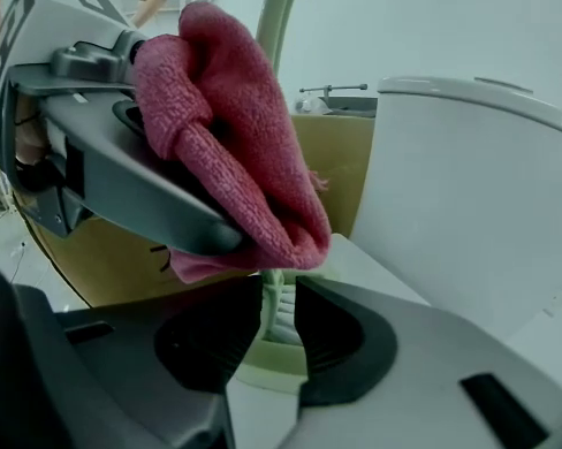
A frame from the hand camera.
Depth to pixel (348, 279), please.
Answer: around 11 inches
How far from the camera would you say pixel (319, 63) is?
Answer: around 20 inches
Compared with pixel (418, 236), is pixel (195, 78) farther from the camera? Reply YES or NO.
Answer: NO
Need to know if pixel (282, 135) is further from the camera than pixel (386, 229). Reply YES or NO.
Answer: NO
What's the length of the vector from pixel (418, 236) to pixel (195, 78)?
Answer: around 13 inches
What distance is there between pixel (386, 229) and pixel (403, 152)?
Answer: around 5 inches
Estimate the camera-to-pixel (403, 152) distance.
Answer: around 9 inches
